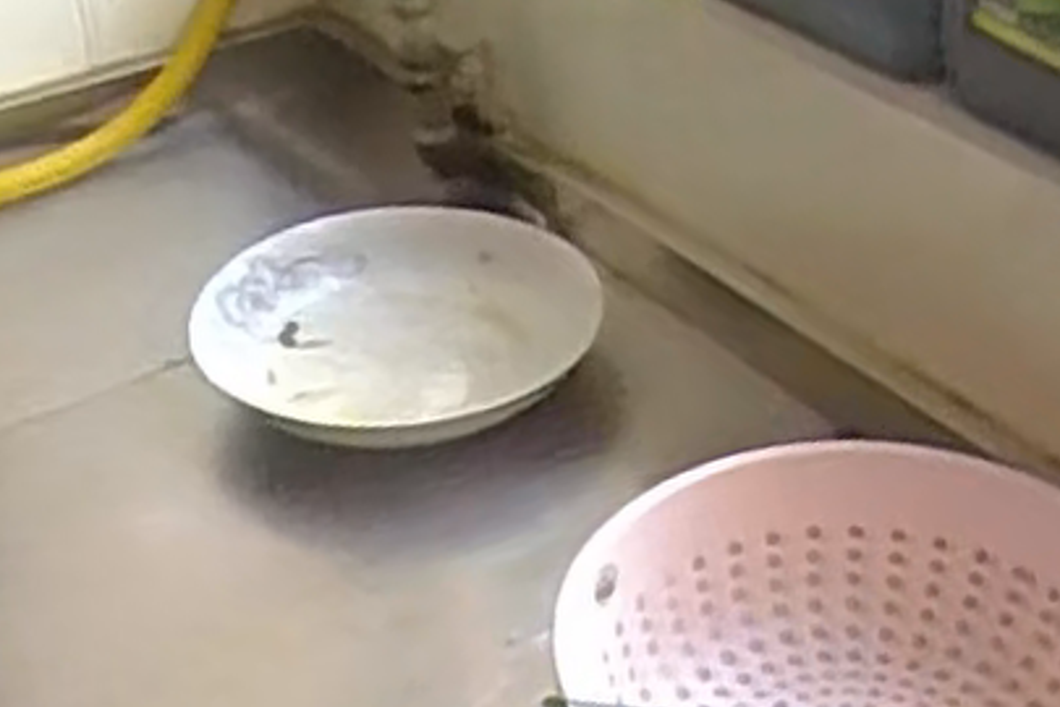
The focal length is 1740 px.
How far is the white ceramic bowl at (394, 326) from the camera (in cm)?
84.4
